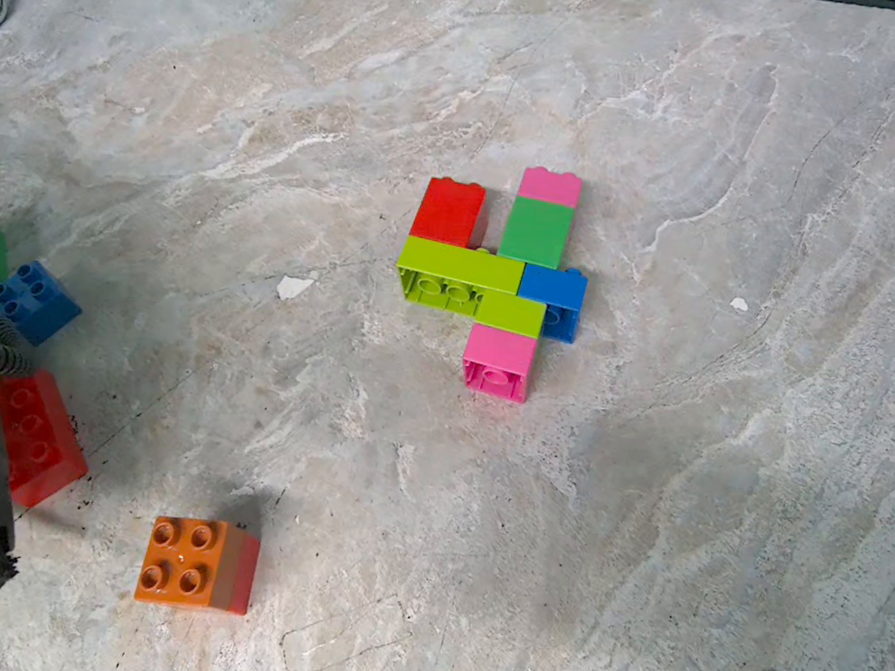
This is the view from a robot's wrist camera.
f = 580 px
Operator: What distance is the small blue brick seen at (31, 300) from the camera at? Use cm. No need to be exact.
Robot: Approximately 32 centimetres.
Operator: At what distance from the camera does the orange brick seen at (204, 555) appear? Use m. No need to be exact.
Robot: The orange brick seen at (204, 555) sits about 0.24 metres away.
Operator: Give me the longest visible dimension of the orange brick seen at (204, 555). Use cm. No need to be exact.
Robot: Around 5 centimetres long.
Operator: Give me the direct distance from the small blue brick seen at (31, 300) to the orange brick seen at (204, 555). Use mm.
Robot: Roughly 189 millimetres.
